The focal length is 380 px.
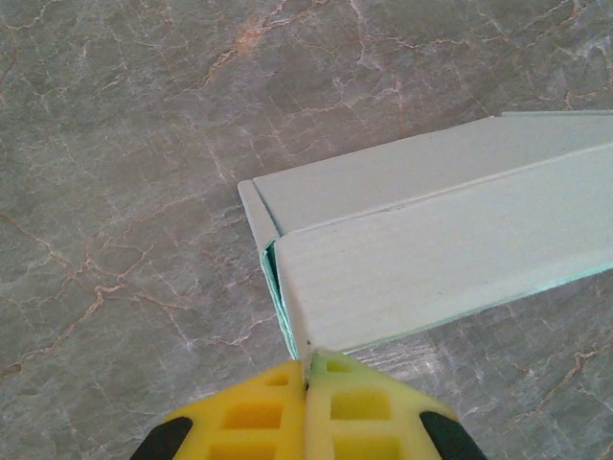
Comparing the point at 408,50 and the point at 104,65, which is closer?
the point at 104,65

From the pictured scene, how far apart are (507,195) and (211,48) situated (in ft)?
0.54

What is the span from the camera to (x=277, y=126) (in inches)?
7.96

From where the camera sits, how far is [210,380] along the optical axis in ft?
0.68

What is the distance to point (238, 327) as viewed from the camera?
0.21 meters

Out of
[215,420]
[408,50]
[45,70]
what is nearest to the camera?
[215,420]

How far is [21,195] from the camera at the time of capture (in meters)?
0.19

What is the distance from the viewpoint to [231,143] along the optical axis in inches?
7.84

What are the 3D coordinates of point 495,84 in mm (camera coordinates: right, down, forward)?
(114, -86, 219)

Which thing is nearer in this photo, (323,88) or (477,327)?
(323,88)

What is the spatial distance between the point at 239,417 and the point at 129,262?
15.4cm

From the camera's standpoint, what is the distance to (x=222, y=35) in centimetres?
19.5

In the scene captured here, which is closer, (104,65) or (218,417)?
(218,417)

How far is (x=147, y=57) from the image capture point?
0.19 meters

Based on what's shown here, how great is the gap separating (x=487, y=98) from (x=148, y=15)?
0.626ft

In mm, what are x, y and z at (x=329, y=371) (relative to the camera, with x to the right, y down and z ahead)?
(5, 28, 76)

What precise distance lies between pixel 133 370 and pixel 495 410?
217 millimetres

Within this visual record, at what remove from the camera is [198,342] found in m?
0.20

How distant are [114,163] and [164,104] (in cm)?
3.9

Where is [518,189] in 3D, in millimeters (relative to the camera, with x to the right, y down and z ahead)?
(58, -11, 100)

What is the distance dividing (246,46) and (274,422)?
0.19 m

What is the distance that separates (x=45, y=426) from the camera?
0.20m

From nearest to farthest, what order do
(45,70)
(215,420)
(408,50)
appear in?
(215,420), (45,70), (408,50)
